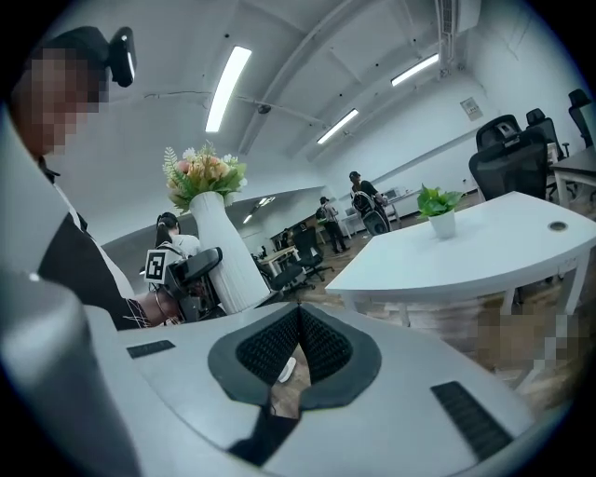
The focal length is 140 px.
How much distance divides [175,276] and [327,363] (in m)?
0.25

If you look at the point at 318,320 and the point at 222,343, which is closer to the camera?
the point at 222,343

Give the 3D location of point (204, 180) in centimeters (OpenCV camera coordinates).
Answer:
(-18.9, -11.0, 24.0)

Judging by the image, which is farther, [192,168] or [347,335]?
[192,168]

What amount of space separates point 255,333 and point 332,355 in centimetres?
4.5

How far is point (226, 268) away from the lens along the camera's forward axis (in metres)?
0.21

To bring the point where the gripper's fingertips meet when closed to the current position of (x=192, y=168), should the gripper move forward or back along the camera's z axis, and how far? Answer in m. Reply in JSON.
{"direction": "forward", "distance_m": 0.123}

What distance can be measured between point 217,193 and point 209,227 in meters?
0.08

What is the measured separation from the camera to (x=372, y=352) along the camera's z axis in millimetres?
46

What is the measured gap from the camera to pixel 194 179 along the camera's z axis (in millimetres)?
232

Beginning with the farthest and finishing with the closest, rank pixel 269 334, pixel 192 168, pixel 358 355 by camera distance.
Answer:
pixel 192 168 > pixel 269 334 > pixel 358 355

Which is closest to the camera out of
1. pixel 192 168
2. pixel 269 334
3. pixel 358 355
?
pixel 358 355

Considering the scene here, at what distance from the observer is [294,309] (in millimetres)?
94

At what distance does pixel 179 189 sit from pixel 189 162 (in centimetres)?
6.1

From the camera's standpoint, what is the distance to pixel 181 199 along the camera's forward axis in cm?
24.3

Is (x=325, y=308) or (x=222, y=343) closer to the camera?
(x=222, y=343)

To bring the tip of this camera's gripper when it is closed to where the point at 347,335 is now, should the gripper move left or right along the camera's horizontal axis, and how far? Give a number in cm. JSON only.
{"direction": "right", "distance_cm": 3.2}

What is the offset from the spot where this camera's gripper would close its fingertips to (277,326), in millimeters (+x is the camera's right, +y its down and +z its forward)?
(-6, 4, -29)

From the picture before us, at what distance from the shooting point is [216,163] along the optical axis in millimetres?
247

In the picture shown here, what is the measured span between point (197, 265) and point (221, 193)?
16.4 centimetres

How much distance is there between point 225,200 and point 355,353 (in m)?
0.34

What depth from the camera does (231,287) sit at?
0.680 feet

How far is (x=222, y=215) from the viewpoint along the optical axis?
25.2 centimetres

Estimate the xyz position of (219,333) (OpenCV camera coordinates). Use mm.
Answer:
(-43, 54, 61)

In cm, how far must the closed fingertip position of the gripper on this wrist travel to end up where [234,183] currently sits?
28.1

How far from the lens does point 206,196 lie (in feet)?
0.80

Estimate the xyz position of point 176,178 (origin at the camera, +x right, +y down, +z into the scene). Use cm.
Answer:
(-24.5, -11.4, 21.8)
